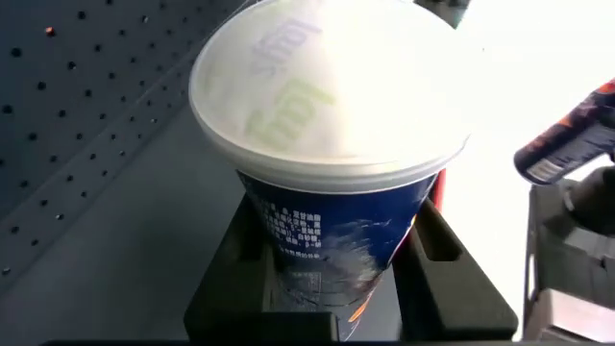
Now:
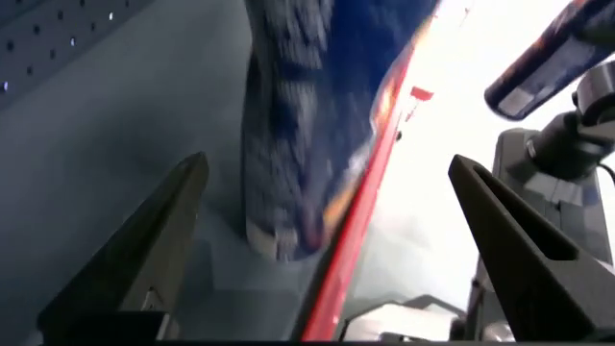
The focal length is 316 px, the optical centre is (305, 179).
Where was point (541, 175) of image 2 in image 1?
[581, 230]
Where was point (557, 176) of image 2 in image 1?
[598, 232]
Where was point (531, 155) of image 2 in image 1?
[569, 208]
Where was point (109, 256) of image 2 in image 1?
on the gripper
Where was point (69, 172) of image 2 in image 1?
[144, 278]
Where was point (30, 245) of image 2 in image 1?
out of view
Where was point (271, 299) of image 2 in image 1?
out of view
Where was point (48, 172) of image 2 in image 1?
[125, 279]
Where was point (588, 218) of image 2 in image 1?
out of view
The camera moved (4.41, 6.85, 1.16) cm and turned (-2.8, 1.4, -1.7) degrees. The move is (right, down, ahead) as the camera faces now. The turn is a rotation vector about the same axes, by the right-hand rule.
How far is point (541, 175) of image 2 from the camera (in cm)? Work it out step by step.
In image 1: (581, 230)
Lens distortion: small
Corrected for the turn = (581, 230) rotated by (2.8, -1.4, 1.7) degrees = (564, 221)
Parallax in y = 221 - 175 = 46 px
Pixels from centre = 221 - 179 = 42 px
Depth = (focal length * move down - pixels from centre * move ahead) / parallax = (316 * 6.85 - 42 * 1.16) / 46 = (2164.6 - 48.72) / 46 = 2115.88 / 46 = 46.0 cm
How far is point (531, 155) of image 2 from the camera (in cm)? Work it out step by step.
In image 1: (569, 208)
Lens distortion: small
Corrected for the turn = (569, 208) rotated by (2.8, -1.4, 1.7) degrees = (554, 200)
Parallax in y = 200 - 155 = 45 px
Pixels from centre = 200 - 179 = 21 px
Depth = (focal length * move down - pixels from centre * move ahead) / parallax = (316 * 6.85 - 21 * 1.16) / 45 = (2164.6 - 24.36) / 45 = 2140.24 / 45 = 47.6 cm
